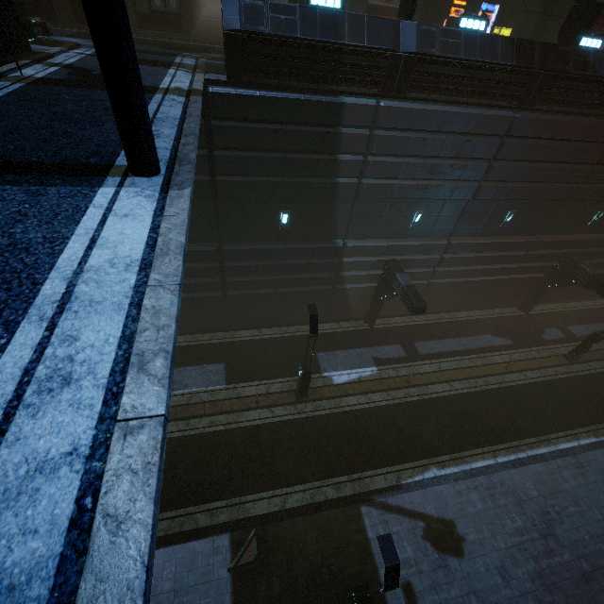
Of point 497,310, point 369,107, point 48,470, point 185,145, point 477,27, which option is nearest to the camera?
point 48,470

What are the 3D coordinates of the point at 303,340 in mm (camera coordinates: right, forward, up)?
(84, 17922, -2268)

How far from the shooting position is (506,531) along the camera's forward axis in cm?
1207

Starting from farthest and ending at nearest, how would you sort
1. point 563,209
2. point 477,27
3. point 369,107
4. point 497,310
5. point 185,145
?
1. point 497,310
2. point 563,209
3. point 477,27
4. point 369,107
5. point 185,145

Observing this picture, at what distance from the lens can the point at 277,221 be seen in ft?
44.3

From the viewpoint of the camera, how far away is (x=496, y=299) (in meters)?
21.3

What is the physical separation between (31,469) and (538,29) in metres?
22.6

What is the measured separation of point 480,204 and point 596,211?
26.5 ft

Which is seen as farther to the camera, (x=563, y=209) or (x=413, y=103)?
(x=563, y=209)

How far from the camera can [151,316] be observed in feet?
8.04

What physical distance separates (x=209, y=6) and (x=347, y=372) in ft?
279

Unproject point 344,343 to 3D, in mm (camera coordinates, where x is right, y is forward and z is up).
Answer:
(2575, 18109, -2462)

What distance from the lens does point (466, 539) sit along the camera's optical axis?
38.5ft

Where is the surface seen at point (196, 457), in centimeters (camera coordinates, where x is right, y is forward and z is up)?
(-446, 1280, -658)

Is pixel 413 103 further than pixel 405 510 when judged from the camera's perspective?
No

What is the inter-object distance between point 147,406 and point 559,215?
2202 cm

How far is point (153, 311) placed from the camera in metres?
2.49

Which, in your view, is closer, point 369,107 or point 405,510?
point 369,107

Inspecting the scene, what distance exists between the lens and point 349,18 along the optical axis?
982cm

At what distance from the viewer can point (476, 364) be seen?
59.2ft

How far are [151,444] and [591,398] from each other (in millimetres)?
23582

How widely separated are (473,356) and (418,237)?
8.40m

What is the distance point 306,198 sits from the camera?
13.0 meters
